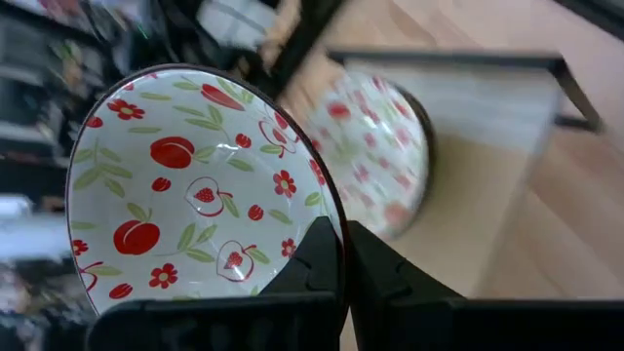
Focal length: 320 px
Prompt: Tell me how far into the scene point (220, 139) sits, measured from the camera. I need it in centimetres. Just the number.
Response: 13.1

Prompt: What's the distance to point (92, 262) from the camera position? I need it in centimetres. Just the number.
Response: 13.7

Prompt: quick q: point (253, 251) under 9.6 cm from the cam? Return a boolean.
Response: false

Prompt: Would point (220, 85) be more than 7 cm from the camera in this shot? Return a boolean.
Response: true

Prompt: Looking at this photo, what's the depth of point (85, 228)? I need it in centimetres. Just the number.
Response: 13.8

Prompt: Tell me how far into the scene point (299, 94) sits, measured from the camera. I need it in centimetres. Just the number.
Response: 62.5

